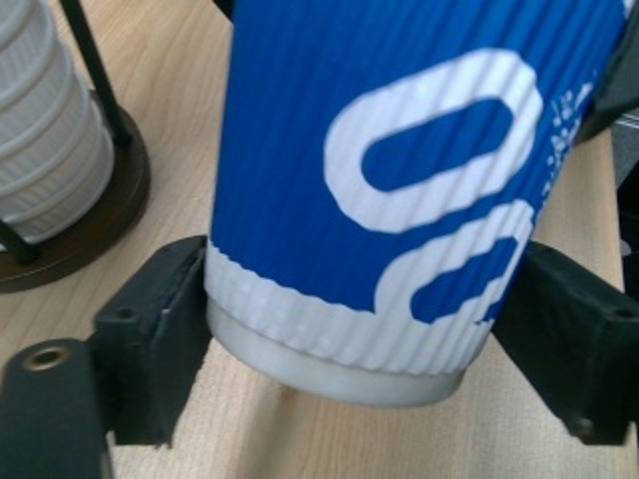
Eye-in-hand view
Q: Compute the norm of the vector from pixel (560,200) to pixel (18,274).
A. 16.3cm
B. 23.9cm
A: B
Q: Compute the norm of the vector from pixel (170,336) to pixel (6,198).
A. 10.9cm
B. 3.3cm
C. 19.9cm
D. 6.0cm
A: A
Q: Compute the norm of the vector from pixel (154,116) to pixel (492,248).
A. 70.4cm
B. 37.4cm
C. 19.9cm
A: C
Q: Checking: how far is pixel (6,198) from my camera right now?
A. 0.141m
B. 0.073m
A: A
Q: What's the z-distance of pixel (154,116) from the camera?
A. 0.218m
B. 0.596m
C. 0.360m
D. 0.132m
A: A
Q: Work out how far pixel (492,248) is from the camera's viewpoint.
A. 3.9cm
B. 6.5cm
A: B
